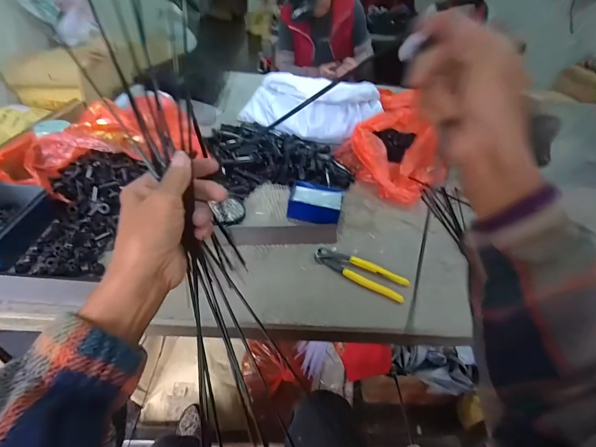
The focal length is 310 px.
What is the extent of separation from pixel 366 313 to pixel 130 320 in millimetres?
374

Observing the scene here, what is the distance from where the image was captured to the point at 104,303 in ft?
0.67

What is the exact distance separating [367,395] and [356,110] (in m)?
1.01

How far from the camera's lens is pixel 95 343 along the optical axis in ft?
0.63

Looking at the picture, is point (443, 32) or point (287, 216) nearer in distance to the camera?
point (443, 32)

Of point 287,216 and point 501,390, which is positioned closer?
point 501,390

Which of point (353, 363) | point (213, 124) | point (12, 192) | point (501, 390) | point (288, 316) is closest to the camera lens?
point (501, 390)

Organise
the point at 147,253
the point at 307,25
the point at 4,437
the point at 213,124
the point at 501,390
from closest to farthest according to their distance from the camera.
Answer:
the point at 4,437
the point at 147,253
the point at 501,390
the point at 213,124
the point at 307,25

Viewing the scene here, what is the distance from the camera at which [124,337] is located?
211 mm

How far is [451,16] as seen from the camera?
232 millimetres

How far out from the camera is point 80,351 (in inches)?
7.32

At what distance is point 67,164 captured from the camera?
0.64 meters

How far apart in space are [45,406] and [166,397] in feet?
3.30

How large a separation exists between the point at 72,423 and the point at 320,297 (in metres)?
0.37

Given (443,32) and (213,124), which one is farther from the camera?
(213,124)

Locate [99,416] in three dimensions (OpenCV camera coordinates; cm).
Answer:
(-12.0, 11.6, 18.9)

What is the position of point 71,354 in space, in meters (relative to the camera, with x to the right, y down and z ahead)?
(-0.134, 0.078, 0.185)

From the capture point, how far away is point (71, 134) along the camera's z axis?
59.4 cm

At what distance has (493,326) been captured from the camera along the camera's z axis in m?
0.26

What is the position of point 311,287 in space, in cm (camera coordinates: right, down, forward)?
(2.2, 10.6, 51.8)

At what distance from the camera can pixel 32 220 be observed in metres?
0.55

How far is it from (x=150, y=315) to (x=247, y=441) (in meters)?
0.97

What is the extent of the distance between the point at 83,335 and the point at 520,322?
0.31 metres
